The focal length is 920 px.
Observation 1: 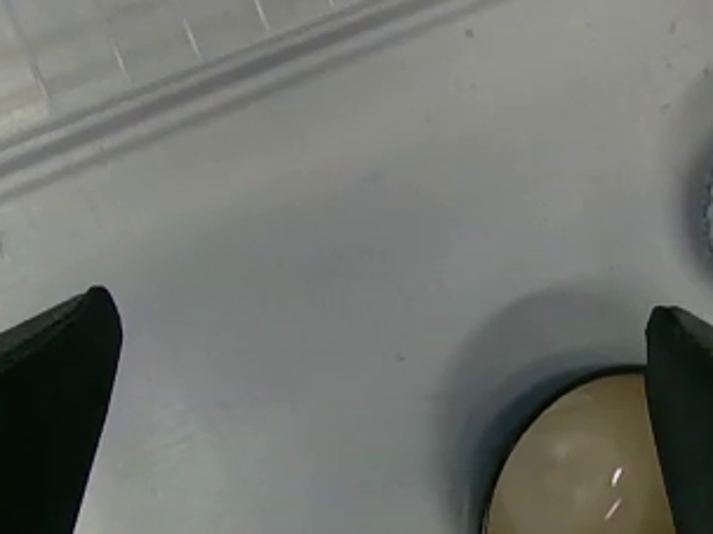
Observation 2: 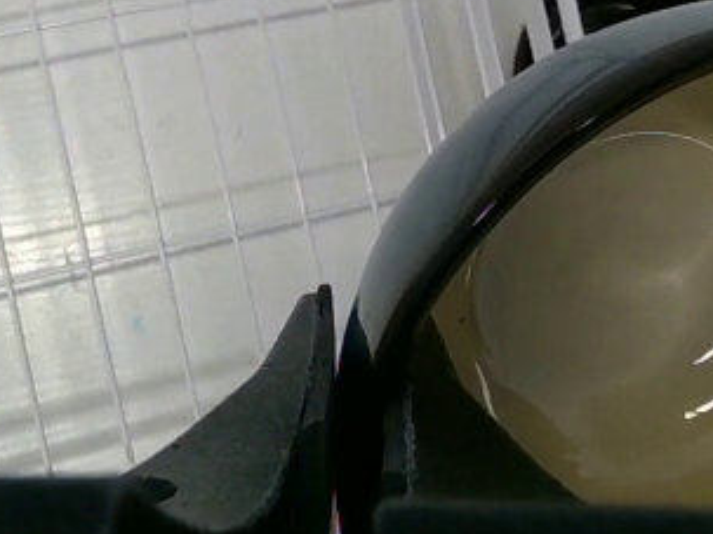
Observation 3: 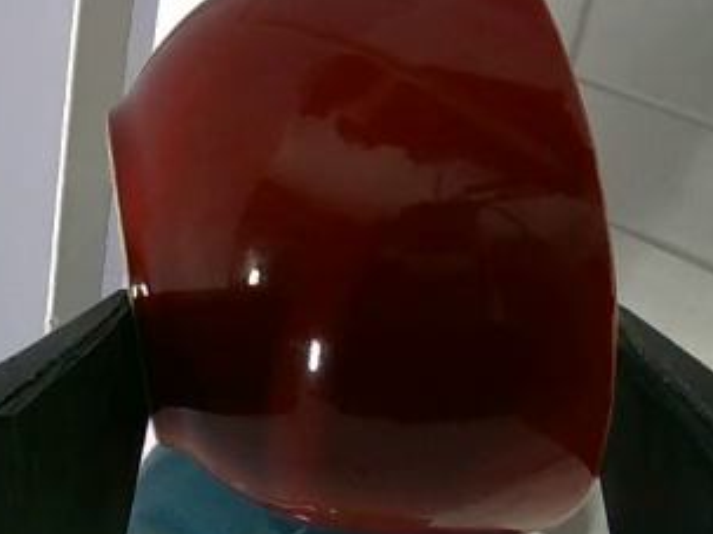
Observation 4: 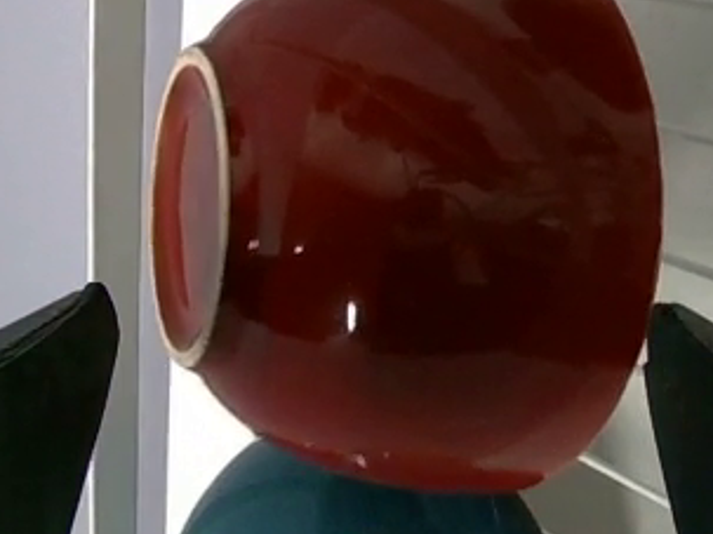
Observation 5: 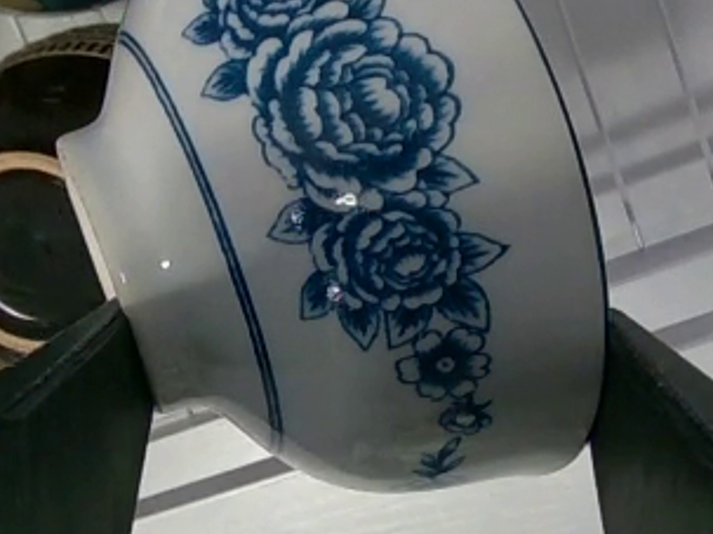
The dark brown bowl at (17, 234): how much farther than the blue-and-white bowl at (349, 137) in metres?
around 0.123 meters
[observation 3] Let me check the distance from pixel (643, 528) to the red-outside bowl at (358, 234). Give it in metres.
around 0.053 meters
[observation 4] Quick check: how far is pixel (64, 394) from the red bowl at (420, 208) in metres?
around 0.057 meters
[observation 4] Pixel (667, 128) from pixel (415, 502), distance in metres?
around 0.112 meters
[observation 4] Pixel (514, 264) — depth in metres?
around 0.136 meters
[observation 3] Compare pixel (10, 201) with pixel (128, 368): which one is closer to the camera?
pixel (128, 368)
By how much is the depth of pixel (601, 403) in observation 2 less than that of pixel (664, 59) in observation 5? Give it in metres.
0.119 meters
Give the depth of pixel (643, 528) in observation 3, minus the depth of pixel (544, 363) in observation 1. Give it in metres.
-0.297 meters
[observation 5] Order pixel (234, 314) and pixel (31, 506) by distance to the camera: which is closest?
pixel (31, 506)
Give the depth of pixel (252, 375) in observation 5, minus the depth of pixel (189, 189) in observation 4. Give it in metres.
-0.024 meters
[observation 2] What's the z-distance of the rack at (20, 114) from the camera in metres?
around 0.367 meters
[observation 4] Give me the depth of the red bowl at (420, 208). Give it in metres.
around 0.134 meters
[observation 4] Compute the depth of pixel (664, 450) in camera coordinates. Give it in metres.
around 0.138 meters
